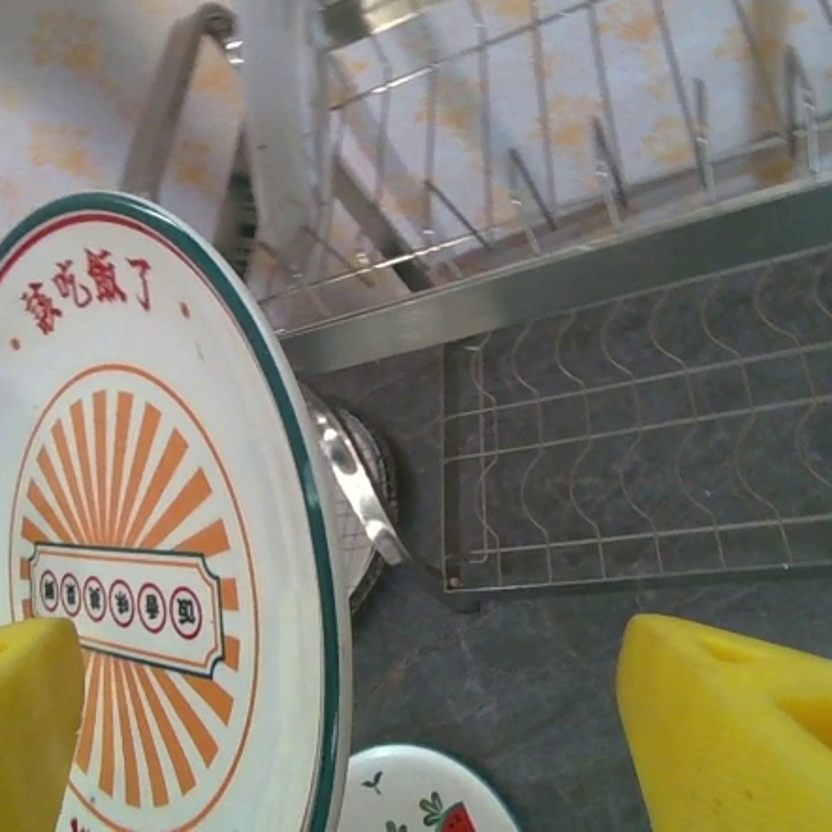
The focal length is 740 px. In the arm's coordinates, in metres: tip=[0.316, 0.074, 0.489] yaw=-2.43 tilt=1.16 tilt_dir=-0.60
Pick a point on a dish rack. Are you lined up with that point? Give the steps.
Dish rack: at (665, 268)
Where the gripper would land, going straight down: below the image
Error right in the image ~ 0.050 m
Error up in the image ~ 0.151 m
Image right, in the arm's axes = (cos(yaw), sin(yaw)) = (cos(-2.43), sin(-2.43)) = (-0.757, -0.653)
Image up, in the arm's axes = (-sin(yaw), cos(yaw)) = (0.653, -0.757)
Move = error right * image right + error up * image up = 0.050 * (-0.757, -0.653) + 0.151 * (0.653, -0.757) = (0.061, -0.147) m
New position = tip + move = (0.316, 0.074) + (0.061, -0.147) = (0.377, -0.073) m
Length of the move = sqrt(0.061**2 + (-0.147)**2) = 0.159 m
Lined up (within 0.02 m)? 0.159 >= 0.02, so no
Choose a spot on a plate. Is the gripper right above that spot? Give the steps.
Plate: at (125, 465)
Where the gripper would land, going straight down: below the image
Error right in the image ~ -0.079 m
Error up in the image ~ 0.062 m
Image right, in the arm's axes = (cos(yaw), sin(yaw)) = (cos(-2.43), sin(-2.43)) = (-0.757, -0.653)
Image up, in the arm's axes = (-sin(yaw), cos(yaw)) = (0.653, -0.757)
Move = error right * image right + error up * image up = -0.079 * (-0.757, -0.653) + 0.062 * (0.653, -0.757) = (0.100, 0.005) m
New position = tip + move = (0.316, 0.074) + (0.100, 0.005) = (0.416, 0.079) m
Length of the move = sqrt(0.100**2 + 0.005**2) = 0.100 m
Lined up (within 0.02 m)? 0.100 >= 0.02, so no
